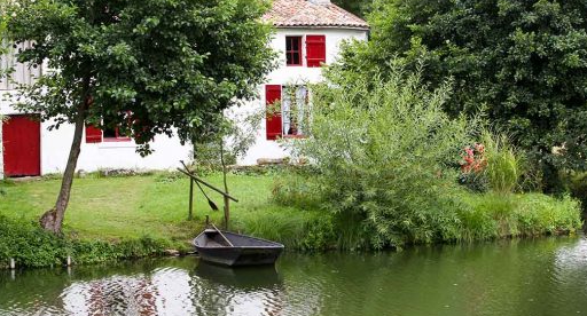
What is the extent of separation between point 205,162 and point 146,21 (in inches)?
237

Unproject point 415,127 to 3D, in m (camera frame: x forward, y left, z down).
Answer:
(20.12, -2.97, -0.74)

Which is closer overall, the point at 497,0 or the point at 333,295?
the point at 333,295

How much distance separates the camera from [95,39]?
16913 mm

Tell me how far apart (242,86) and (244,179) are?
997 cm

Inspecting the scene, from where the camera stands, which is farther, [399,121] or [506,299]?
[399,121]

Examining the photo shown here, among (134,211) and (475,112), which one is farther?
(475,112)

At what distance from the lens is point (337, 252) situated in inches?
794

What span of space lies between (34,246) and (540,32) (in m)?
15.7

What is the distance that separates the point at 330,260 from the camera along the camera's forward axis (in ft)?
63.1

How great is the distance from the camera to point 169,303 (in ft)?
48.9

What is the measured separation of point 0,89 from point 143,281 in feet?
45.0

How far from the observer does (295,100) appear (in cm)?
2209

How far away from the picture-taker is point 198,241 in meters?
18.8

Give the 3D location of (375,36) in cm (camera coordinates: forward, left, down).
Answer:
(2809, -278, -414)

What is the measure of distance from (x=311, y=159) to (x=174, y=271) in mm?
4884

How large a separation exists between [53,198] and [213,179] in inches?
236

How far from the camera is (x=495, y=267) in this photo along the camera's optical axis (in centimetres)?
1845

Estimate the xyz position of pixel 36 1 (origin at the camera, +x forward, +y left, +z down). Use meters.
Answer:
(17.56, 5.51, -3.35)

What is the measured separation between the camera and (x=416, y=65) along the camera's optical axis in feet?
79.7

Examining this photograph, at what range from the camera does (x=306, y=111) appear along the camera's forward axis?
20954 mm

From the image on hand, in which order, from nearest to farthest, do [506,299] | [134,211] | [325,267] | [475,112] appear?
[506,299] → [325,267] → [134,211] → [475,112]

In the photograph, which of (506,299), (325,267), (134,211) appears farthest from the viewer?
(134,211)
